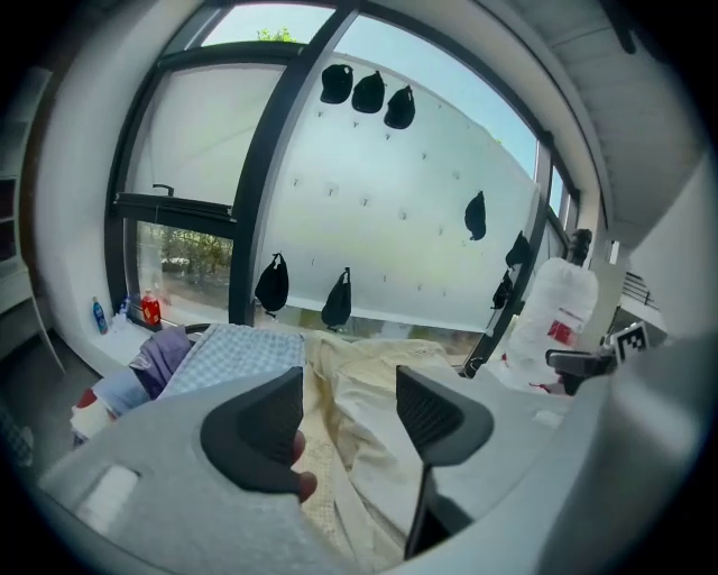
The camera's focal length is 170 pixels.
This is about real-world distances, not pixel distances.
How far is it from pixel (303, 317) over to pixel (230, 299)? About 34.5 cm.
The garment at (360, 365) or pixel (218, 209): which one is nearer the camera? The garment at (360, 365).
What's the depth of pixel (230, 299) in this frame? About 61.0 cm.
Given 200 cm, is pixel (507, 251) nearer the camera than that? Yes.
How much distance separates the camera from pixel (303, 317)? About 81.7 cm.
